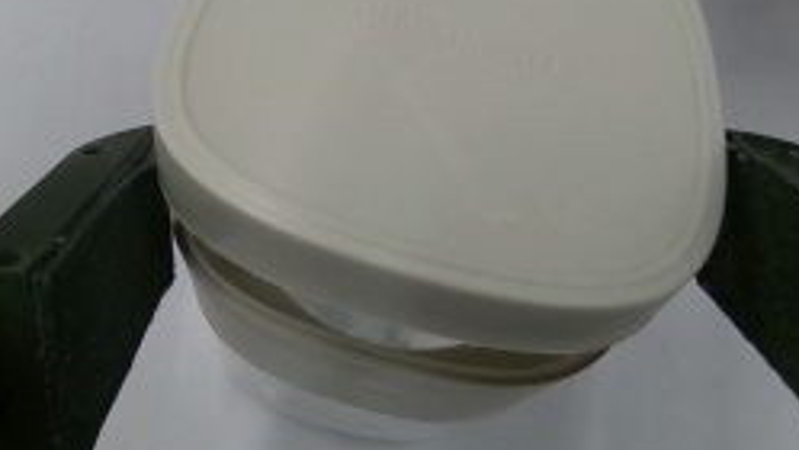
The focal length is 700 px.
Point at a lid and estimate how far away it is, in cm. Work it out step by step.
Location: (438, 101)
Edges: (184, 15), (723, 170)
Span in pixels = √((723 - 184)² + (170 - 15)²) = 561 px
Physical span ≈ 6.7 cm
Distance from the camera = focal length · physical span / span in pixels = 700 · 6.7 / 561 = 8.4 cm
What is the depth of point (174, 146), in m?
0.075
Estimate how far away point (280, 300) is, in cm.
8.3
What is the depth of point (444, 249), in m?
0.072
